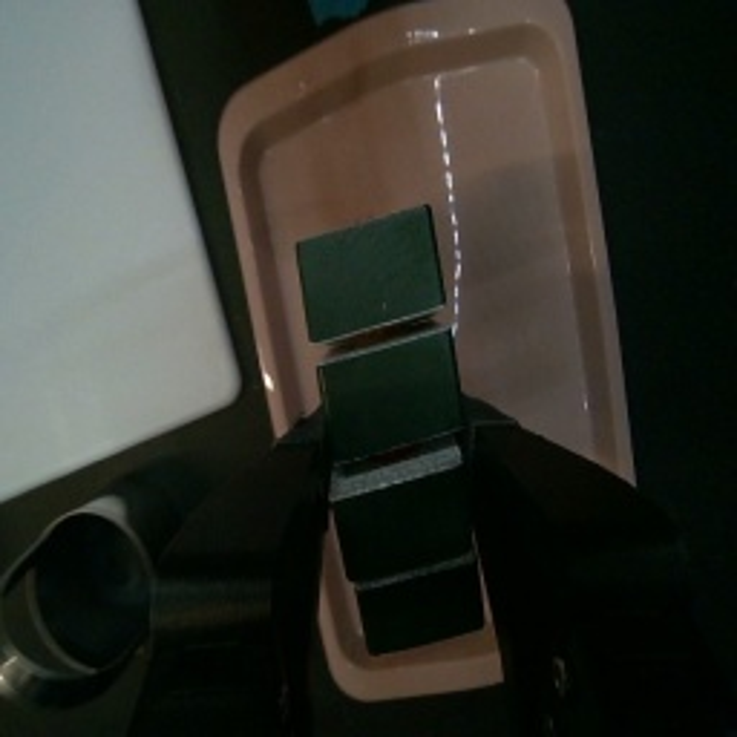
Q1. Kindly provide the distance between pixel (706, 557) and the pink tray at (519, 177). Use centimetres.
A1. 16.2 cm

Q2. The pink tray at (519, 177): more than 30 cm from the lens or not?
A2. No

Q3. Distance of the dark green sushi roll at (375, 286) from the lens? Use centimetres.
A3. 10.3 cm

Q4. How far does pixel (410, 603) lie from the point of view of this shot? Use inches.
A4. 4.2 in

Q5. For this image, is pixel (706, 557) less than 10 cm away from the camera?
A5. No

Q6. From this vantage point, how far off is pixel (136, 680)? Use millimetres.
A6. 230 mm

